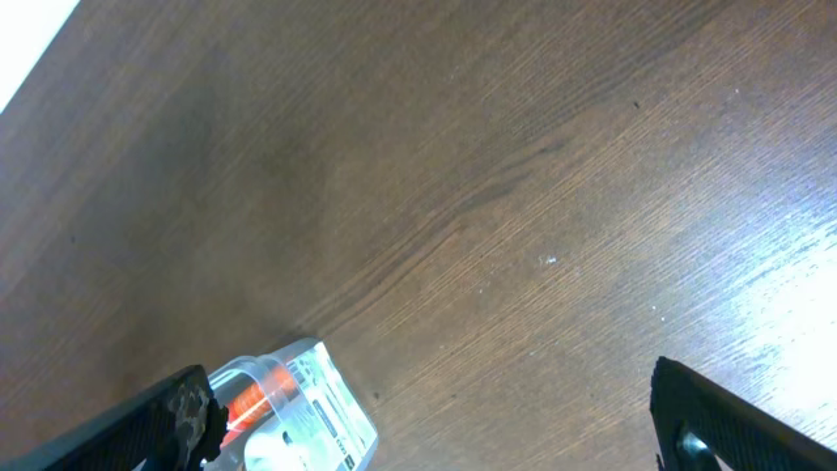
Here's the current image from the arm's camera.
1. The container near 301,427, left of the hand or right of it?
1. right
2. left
2
